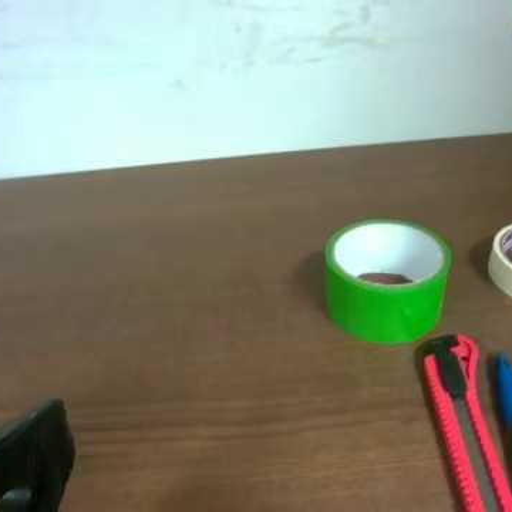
How far laterally do the gripper fingers have to travel to be aligned with the red utility knife, in mm? 104 millimetres to the right.
to reach the blue pen do the jaws go right? (yes/no) Yes.
From the camera, how far is the red utility knife, in mm? 308 millimetres.
If the gripper moves 70 millimetres in the direction it points, is it still short of the blue pen, or not? (yes/no) Yes.
